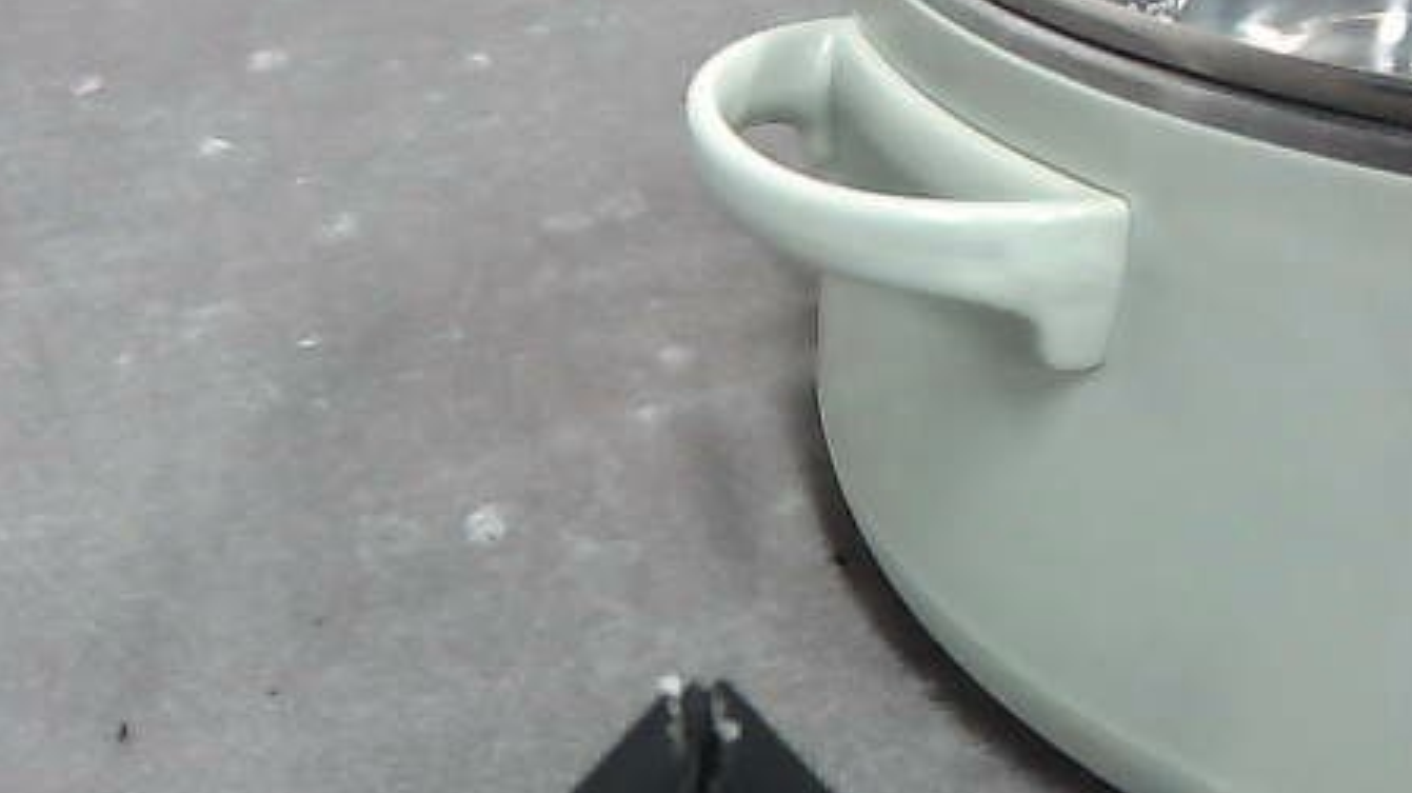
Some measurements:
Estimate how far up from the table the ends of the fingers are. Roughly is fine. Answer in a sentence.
The drop is 11 centimeters.

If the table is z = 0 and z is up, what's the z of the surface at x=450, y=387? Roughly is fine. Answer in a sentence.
It's 0 centimeters up.

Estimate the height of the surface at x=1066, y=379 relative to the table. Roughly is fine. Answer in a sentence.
It's 9 centimeters up.

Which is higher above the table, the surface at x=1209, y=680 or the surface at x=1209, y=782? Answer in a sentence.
It's the surface at x=1209, y=680.

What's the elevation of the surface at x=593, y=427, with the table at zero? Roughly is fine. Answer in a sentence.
It's 0 centimeters up.

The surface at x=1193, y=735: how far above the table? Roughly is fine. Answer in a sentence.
It's 4 centimeters up.

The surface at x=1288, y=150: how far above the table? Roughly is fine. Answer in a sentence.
Its height is 13 centimeters.

